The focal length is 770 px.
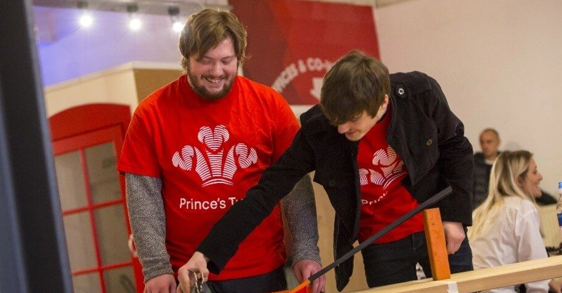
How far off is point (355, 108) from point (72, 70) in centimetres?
684

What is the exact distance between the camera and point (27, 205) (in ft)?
2.01

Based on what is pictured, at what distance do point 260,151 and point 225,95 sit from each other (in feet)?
0.70

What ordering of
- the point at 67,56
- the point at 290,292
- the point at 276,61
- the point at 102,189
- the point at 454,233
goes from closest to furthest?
the point at 290,292
the point at 454,233
the point at 102,189
the point at 276,61
the point at 67,56

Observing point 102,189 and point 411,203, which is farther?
point 102,189

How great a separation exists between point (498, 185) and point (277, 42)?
136 inches

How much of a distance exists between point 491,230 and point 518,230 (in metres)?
0.15

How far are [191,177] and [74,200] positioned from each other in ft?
10.4

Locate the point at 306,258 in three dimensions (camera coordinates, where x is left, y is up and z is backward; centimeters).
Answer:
(-8, -36, -247)

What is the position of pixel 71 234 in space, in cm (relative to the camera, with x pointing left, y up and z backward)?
(146, -62, -533)

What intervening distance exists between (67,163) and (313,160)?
3443 millimetres

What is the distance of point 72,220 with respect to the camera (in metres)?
5.33

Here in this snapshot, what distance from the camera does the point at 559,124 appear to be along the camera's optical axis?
23.5 feet

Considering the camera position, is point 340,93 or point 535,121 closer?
point 340,93

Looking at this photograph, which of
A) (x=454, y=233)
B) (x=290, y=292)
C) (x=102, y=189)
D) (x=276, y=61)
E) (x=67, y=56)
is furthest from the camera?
(x=67, y=56)

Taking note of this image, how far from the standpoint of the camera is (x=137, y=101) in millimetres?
5060

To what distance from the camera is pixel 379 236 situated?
2.06m

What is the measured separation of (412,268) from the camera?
92.2 inches

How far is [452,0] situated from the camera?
763cm

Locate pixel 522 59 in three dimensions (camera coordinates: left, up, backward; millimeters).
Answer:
(-2304, 827, -7338)

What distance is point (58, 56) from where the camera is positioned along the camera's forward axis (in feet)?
27.9

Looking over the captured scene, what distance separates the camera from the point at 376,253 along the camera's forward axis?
93.2 inches

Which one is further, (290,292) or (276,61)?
(276,61)
